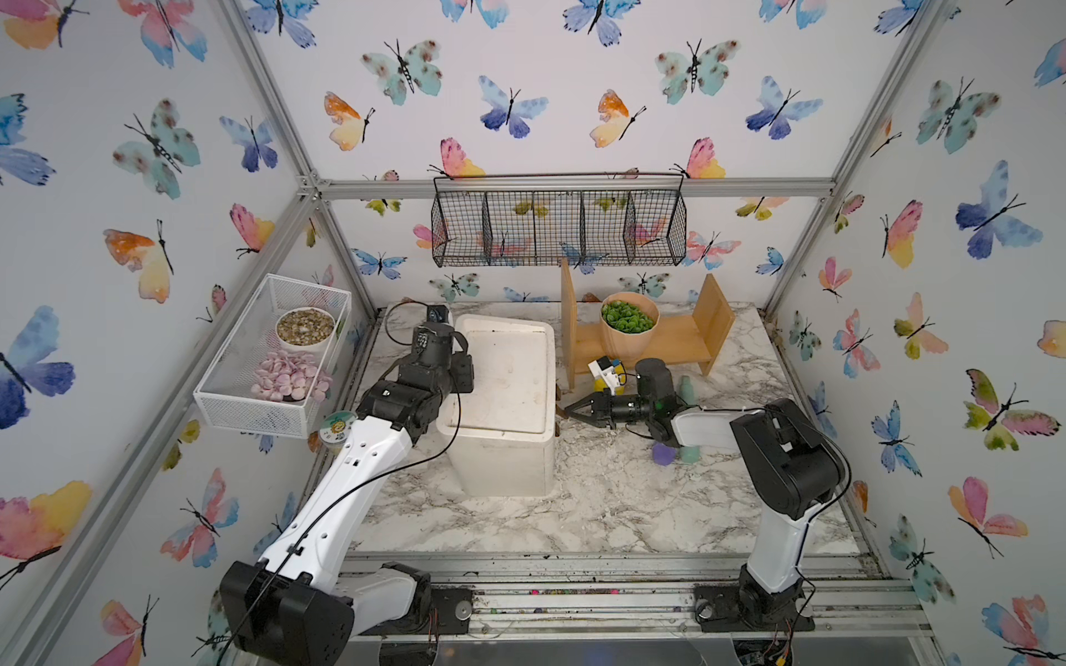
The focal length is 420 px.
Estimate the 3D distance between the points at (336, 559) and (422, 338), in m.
0.27
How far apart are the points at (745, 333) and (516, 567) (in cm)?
85.9
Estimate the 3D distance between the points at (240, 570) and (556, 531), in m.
0.57
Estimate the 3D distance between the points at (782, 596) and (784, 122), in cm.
89.4
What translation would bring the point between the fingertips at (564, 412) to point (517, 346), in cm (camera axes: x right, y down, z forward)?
-9.7, -13.8, -3.6
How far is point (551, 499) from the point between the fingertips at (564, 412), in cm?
18.8
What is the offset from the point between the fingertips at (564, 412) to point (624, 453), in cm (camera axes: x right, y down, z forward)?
14.0, 10.4, 7.9
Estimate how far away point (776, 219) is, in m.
1.03
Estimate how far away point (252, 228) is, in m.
0.80
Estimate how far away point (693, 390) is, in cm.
104.6
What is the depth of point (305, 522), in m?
0.42
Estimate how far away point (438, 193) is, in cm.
94.0
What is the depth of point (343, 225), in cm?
104.8
